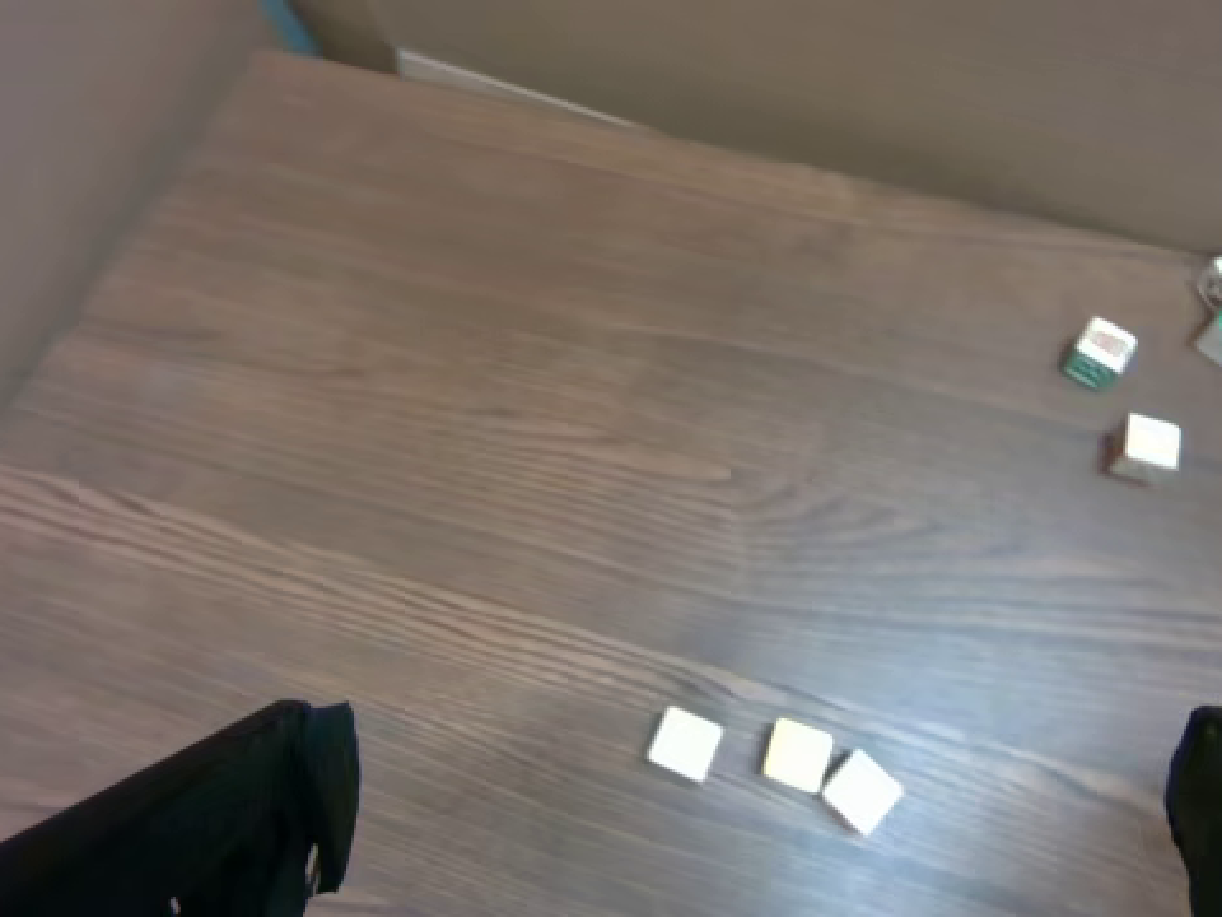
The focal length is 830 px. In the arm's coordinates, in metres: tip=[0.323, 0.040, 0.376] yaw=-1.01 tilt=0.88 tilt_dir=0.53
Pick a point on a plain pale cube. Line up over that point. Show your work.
Plain pale cube: at (688, 737)
Where the gripper would land: (700, 811)
Error right in the image ≈ -0.007 m
Error up in the image ≈ 0.035 m
Image right, in the arm's axes = (cos(yaw), sin(yaw)) = (cos(-1.01), sin(-1.01)) = (0.532, -0.847)
Image up, in the arm's axes = (-sin(yaw), cos(yaw)) = (0.847, 0.532)
Move = error right · image right + error up · image up = -0.007 · (0.532, -0.847) + 0.035 · (0.847, 0.532) = (0.026, 0.025) m
Target = tip + move = (0.323, 0.040) + (0.026, 0.025) = (0.349, 0.065) m
Distance to move = √(0.026² + 0.025²) = 0.036 m
Lined up before moving (within 0.02 m)? 0.036 ≥ 0.02, so no
